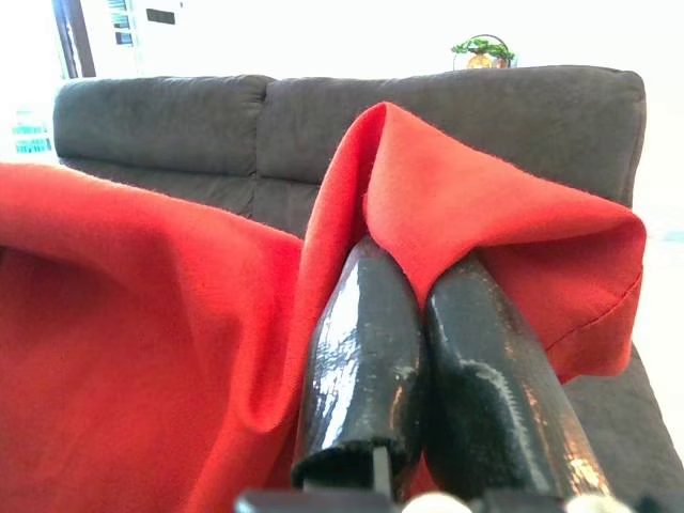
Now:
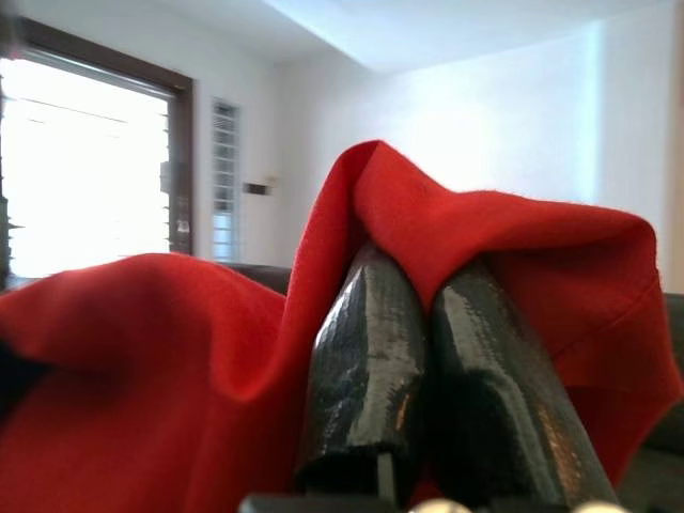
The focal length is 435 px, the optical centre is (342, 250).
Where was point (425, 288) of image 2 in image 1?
on the gripper
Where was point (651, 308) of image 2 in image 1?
on the gripper
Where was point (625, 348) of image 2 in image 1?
on the gripper
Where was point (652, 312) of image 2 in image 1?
on the gripper
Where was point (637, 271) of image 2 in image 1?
on the gripper
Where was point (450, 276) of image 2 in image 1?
on the gripper
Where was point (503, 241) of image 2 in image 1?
on the gripper
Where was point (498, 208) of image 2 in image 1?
on the gripper
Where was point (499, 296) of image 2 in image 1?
on the gripper
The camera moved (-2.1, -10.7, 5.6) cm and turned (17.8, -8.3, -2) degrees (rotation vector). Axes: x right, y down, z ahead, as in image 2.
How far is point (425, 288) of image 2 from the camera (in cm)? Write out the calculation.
Match in image 1: it moves with the camera, so can't triangulate
Estimated depth: about 6.4 cm
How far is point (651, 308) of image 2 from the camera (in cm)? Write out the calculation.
Match in image 1: it moves with the camera, so can't triangulate
Estimated depth: about 7.2 cm
